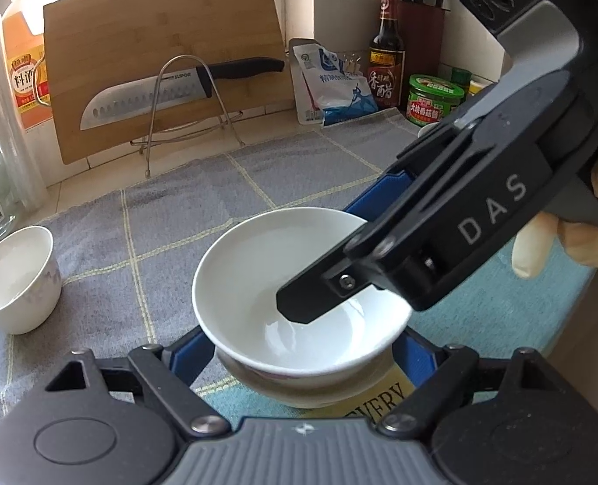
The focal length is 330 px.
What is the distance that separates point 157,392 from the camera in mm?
70

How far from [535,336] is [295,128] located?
439 millimetres

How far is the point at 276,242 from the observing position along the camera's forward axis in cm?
19.1

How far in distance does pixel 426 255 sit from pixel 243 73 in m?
0.421

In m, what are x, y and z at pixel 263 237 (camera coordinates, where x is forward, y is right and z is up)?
(0.189, -0.020, 0.003)

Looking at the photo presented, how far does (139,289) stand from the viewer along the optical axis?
9.96 inches

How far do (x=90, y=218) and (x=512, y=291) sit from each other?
443mm

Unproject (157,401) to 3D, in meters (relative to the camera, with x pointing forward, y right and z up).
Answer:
(0.068, -0.035, -0.039)

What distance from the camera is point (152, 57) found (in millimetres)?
354

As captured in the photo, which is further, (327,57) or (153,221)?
(327,57)

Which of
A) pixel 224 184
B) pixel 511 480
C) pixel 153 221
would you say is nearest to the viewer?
pixel 511 480

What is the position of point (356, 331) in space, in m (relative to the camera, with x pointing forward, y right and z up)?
(0.163, 0.029, -0.046)

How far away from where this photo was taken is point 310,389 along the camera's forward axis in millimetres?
120

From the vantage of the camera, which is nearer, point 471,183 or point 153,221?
point 471,183

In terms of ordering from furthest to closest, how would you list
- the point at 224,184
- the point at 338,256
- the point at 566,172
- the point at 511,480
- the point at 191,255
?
the point at 224,184 > the point at 191,255 > the point at 338,256 > the point at 566,172 > the point at 511,480

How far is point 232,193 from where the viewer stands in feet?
1.166

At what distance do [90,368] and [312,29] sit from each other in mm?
605

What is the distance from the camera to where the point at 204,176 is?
38.3 centimetres

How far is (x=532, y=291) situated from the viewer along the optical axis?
241mm

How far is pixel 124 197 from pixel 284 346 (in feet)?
0.971

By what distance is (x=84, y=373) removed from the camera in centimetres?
7.5

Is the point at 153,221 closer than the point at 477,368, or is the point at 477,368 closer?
the point at 477,368

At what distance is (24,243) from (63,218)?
102mm
